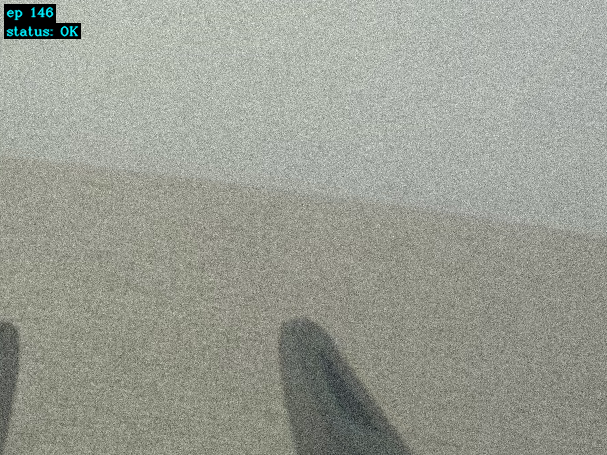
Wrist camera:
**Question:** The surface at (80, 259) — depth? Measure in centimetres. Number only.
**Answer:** 33.4

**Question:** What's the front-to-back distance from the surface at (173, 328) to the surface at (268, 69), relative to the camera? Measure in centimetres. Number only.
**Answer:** 34.1

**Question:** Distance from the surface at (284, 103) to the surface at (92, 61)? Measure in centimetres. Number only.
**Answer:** 18.6

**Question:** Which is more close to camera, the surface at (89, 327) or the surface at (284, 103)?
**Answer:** surface at (89, 327)

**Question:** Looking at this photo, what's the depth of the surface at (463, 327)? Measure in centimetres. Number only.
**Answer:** 35.2

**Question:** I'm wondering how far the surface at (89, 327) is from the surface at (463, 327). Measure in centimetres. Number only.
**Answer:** 18.6

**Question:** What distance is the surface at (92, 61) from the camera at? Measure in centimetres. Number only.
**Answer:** 61.2

